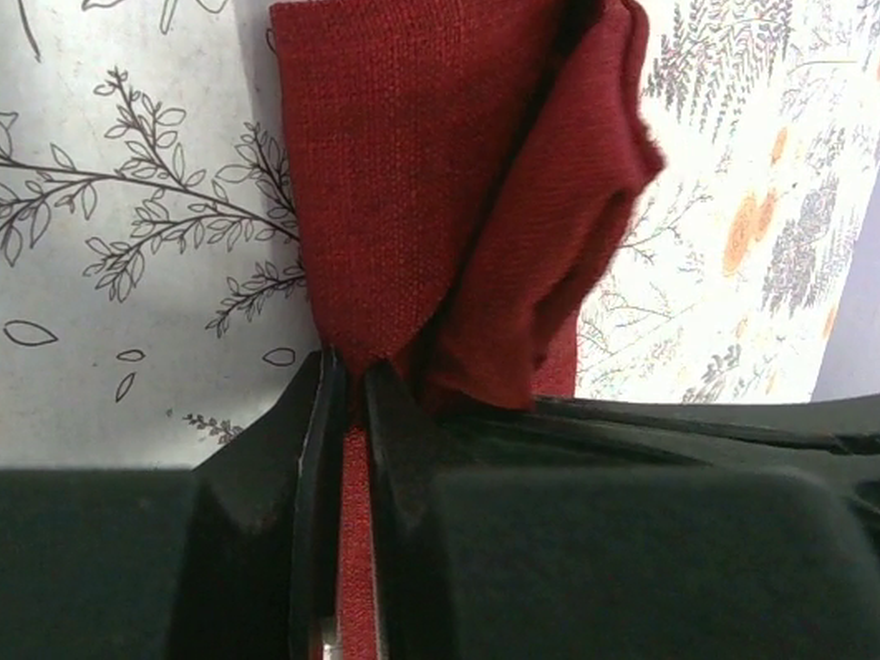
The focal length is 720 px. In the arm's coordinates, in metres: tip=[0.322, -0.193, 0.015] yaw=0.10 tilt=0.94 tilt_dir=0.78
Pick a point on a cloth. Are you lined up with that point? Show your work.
Cloth: pixel (476, 158)
Where the gripper would land if lowered straight down: (328, 350)
Gap right in the picture ≈ 0.012 m
Gap up in the picture ≈ 0.043 m
Picture right, in the arm's axes = (cos(yaw), sin(yaw)) = (cos(0.10), sin(0.10)) = (0.995, 0.100)
Picture up, in the arm's axes = (-sin(yaw), cos(yaw)) = (-0.100, 0.995)
Move = gap right × picture right + gap up × picture up = 0.012 × (0.995, 0.100) + 0.043 × (-0.100, 0.995) = (0.008, 0.044) m
Target = tip + move = (0.322, -0.193) + (0.008, 0.044) = (0.330, -0.149) m
Distance to move = √(0.008² + 0.044²) = 0.045 m
Lined up (within 0.02 m)? 0.045 ≥ 0.02, so no
